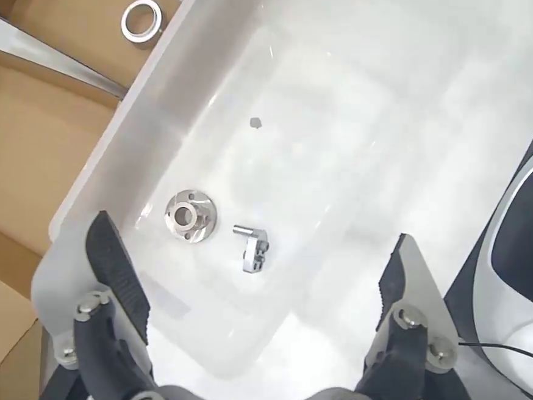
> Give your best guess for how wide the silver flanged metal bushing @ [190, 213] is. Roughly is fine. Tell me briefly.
0.05m wide.
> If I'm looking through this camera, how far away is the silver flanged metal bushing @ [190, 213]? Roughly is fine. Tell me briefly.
It's roughly 0.30m from the lens.
